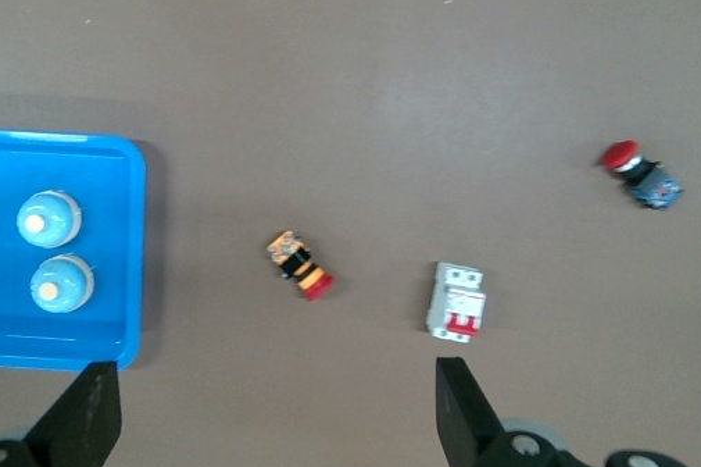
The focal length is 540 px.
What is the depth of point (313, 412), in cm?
62.1
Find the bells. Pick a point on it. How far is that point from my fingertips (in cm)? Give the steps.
Where the fingertips would meet: at (277, 369), depth ≈ 16.4 cm
Bells: at (50, 220), depth ≈ 58.0 cm
Forward = object depth - fingertip depth = 58.0 - 16.4 = 41.6 cm
Right of the fingertips ≈ -27.4 cm
Down from the fingertips ≈ -0.9 cm
Total distance = √(forward² + right² + down²) = √(41.6² + (-27.4)² + (-0.9)²) = 49.8 cm
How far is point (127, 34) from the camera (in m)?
0.605
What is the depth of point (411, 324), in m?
0.613
